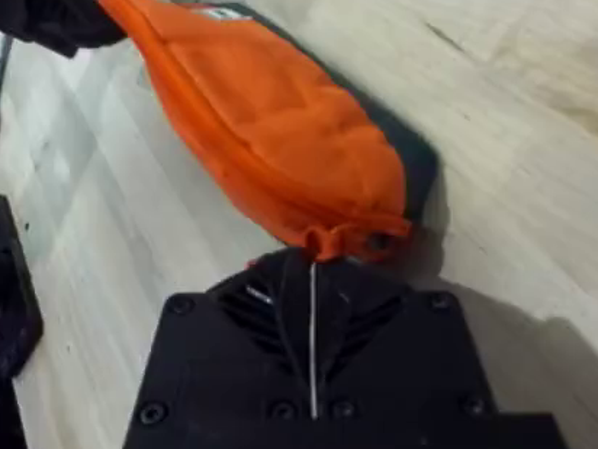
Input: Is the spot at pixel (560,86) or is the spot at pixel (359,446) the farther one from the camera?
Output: The spot at pixel (560,86).
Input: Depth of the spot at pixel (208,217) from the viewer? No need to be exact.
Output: About 349 millimetres.
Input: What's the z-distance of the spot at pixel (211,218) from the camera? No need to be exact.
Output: About 347 millimetres.
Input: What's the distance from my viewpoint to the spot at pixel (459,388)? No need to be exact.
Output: About 116 millimetres.
